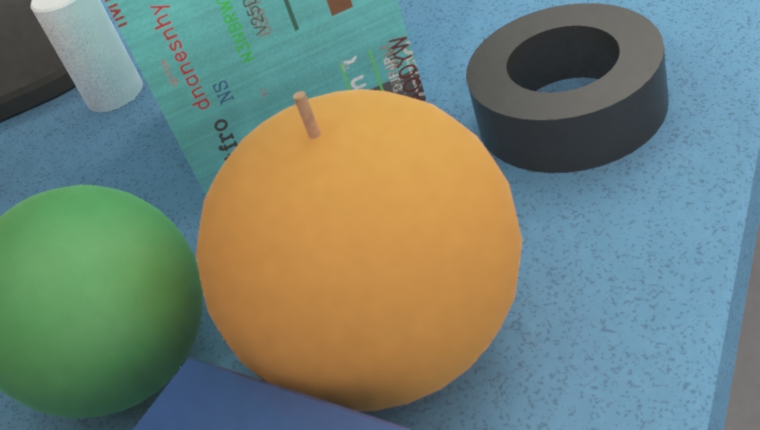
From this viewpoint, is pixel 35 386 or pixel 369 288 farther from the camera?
pixel 35 386

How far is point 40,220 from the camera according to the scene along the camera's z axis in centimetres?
22.1

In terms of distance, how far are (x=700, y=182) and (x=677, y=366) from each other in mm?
60

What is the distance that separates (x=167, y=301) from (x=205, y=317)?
0.04 meters

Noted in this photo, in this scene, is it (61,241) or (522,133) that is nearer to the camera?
(61,241)

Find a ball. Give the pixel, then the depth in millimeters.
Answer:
(92,301), 215 millimeters

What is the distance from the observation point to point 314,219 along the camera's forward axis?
0.19m

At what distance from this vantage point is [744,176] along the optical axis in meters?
0.25

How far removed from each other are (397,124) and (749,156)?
110 millimetres

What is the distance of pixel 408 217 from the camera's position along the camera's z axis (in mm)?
188

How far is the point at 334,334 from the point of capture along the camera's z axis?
0.19 meters

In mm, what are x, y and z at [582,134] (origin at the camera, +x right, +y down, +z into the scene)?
(54, -21, 262)

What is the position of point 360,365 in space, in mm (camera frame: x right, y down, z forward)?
(-4, 30, 193)

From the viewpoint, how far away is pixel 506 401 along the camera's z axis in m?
0.22

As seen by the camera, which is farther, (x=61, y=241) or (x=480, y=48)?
(x=480, y=48)

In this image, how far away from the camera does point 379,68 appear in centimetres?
29.1

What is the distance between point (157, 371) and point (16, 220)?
4.7 cm

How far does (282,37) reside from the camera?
0.27 m
